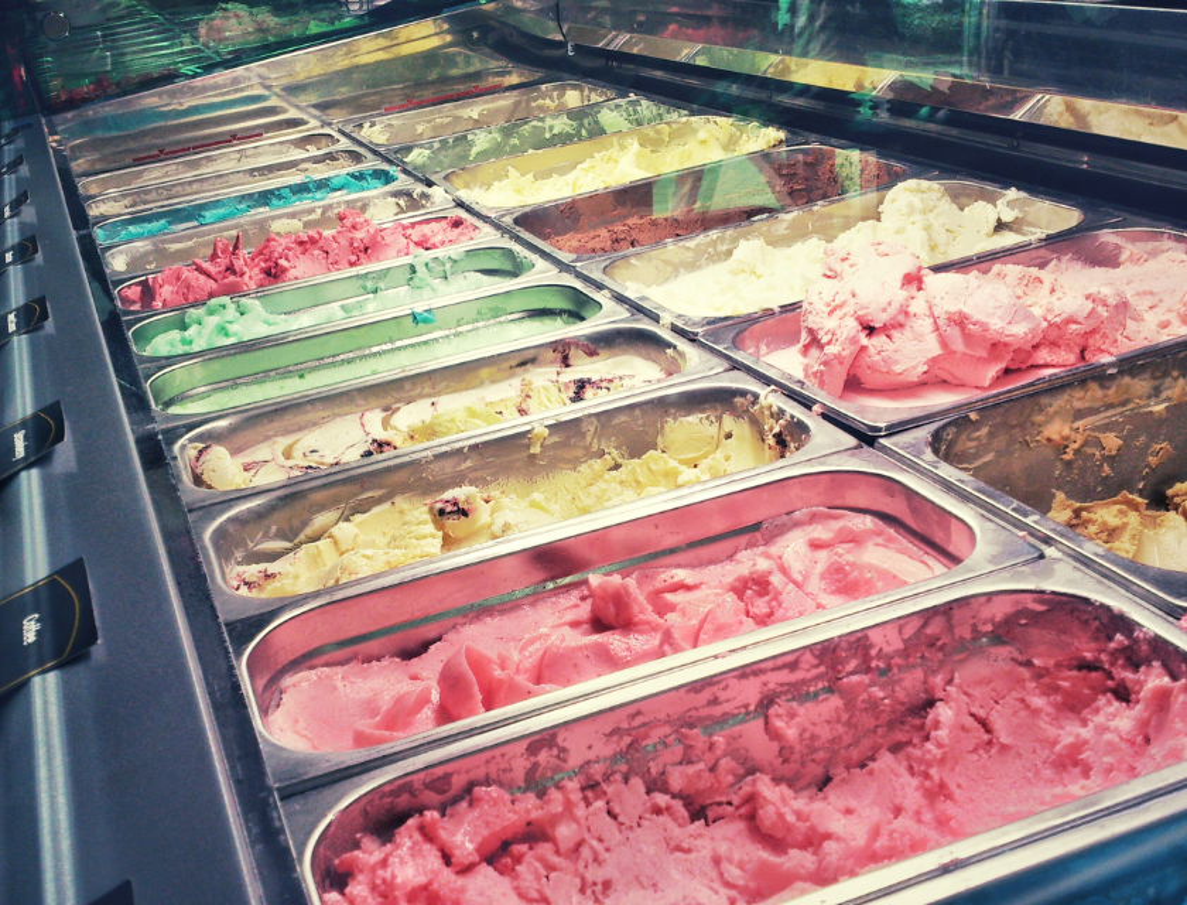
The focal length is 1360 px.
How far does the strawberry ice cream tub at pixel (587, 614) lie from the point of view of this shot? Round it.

55 cm

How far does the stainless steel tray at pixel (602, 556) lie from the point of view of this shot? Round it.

56 cm

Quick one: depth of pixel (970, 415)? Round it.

61 cm

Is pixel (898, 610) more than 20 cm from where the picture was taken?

yes

